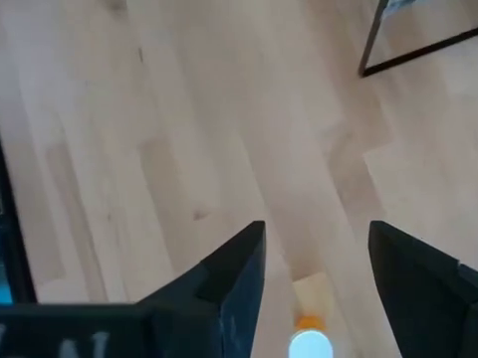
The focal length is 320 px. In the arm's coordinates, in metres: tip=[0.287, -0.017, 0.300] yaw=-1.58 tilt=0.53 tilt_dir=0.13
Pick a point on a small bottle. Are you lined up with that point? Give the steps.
Small bottle: pixel (311, 344)
Spot straight below the gripper: (313, 231)
Offset right in the image: about -0.004 m
Offset up in the image: about -0.119 m
Image right, in the arm's axes = (cos(yaw), sin(yaw)) = (cos(-1.58), sin(-1.58)) = (-0.009, -1.000)
Image up, in the arm's axes = (-sin(yaw), cos(yaw)) = (1.000, -0.009)
Move = offset right * image right + offset up * image up = -0.004 * (-0.009, -1.000) + (-0.119) * (1.000, -0.009) = (-0.119, 0.005) m
New position = tip + move = (0.287, -0.017) + (-0.119, 0.005) = (0.168, -0.012) m
Length of the move = sqrt((-0.119)^2 + 0.005^2) = 0.119 m
Lined up (within 0.02 m)? 0.119 >= 0.02, so no
